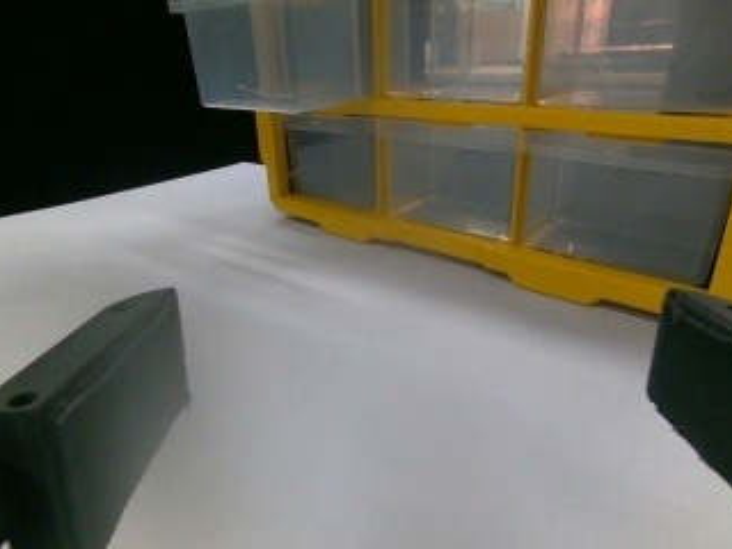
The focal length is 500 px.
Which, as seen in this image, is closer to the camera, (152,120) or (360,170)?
(360,170)

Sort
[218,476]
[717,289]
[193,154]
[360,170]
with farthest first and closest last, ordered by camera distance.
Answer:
[193,154] → [360,170] → [717,289] → [218,476]

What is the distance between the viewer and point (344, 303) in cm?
33.7

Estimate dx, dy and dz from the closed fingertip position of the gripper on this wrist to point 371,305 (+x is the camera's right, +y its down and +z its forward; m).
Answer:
(-0.006, 0.014, 0.219)

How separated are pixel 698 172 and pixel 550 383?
0.133 m

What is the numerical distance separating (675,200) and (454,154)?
0.148 metres

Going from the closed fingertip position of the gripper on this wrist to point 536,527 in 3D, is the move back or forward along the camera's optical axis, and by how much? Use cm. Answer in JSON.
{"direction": "forward", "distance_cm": 6.5}

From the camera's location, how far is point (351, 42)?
0.337 metres

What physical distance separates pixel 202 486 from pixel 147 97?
1.071 meters

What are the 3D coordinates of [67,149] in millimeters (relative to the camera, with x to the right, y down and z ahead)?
(-599, -251, 996)

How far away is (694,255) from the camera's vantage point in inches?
11.04

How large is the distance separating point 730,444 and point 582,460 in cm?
14.6

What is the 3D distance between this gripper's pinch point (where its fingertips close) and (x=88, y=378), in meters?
0.066

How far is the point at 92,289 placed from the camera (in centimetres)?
37.5

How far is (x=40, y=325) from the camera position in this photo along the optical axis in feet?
1.071

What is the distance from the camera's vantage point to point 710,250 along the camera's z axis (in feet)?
0.888

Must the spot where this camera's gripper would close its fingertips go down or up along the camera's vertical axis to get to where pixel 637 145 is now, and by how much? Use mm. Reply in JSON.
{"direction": "up", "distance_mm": 78}

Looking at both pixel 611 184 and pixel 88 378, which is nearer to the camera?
pixel 88 378

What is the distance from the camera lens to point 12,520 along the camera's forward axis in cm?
6.1

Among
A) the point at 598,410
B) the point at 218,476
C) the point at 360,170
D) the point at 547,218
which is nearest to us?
the point at 218,476

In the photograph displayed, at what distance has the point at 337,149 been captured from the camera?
1.431ft

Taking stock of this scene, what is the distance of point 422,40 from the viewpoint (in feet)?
1.136

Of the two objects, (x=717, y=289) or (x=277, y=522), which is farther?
(x=717, y=289)

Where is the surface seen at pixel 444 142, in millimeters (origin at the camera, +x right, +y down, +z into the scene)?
(55, -92, 349)

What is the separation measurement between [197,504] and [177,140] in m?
1.089

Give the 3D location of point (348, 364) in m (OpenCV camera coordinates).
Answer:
(-0.009, 0.049, 0.272)

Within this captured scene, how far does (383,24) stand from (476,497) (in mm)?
319
